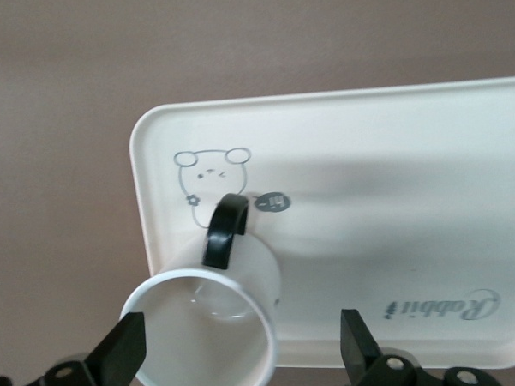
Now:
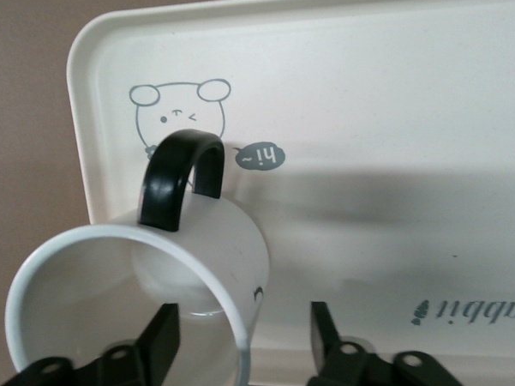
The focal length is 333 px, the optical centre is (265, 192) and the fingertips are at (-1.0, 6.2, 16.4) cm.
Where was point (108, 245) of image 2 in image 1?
[179, 281]
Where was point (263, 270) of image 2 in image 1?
[278, 285]
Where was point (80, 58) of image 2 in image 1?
[139, 134]
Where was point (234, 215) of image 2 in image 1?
[256, 247]
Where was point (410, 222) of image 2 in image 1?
[382, 247]
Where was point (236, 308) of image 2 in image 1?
[267, 318]
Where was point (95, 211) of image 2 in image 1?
[150, 244]
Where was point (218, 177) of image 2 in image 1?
[245, 220]
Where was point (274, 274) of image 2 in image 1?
[285, 285]
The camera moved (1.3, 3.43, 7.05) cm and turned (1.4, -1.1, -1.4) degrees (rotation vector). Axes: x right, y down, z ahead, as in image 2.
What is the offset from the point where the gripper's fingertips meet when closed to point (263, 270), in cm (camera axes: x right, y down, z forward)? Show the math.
Match in image 1: (278, 285)
Lens distortion: small
Corrected for the turn = (278, 285) rotated by (-1.4, 1.1, 1.4) degrees = (282, 294)
Shift in y = 294 − 270 = 24 px
Pixels from centre = 294 − 192 = 102 px
Depth = (focal length × move down − pixels from centre × move ahead) / shift = (333 × 3.43 − 102 × 7.05) / 24 = (1142.19 − 719.1) / 24 = 423.09 / 24 = 17.6 cm
Right of the camera = (x − centre x) × depth / focal length = (263 − 265) × 17.6 / 333 = -0.1 cm
Down from the camera = (y − centre y) × depth / focal length = (270 − 192) × 17.6 / 333 = 4.1 cm
Offset = (right, down, depth) − fingertips = (-0.1, 4.1, 17.6) − (-1.0, 6.2, 16.4) = (0.9, -2.1, 1.2) cm
Between the fingers? no
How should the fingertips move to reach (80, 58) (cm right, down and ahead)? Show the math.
Match in image 1: (139, 134)
Lens distortion: small
Corrected for the turn = (139, 134) rotated by (-1.4, 1.1, 1.4) degrees = (148, 140)
Shift in y = 140 − 58 = 82 px
Pixels from centre = 140 − 192 = -52 px
Depth = (focal length × move down − pixels from centre × move ahead) / shift = (333 × 3.43 − (-52) × 7.05) / 82 = (1142.19 − (-366.6)) / 82 = 1508.79 / 82 = 18.4 cm
Right of the camera = (x − centre x) × depth / focal length = (80 − 265) × 18.4 / 333 = -10.2 cm
Down from the camera = (y − centre y) × depth / focal length = (58 − 192) × 18.4 / 333 = -7.4 cm
Offset = (right, down, depth) − fingertips = (-10.2, -7.4, 18.4) − (-1.0, 6.2, 16.4) = (-9.2, -13.6, 2.0) cm
Between the fingers? no
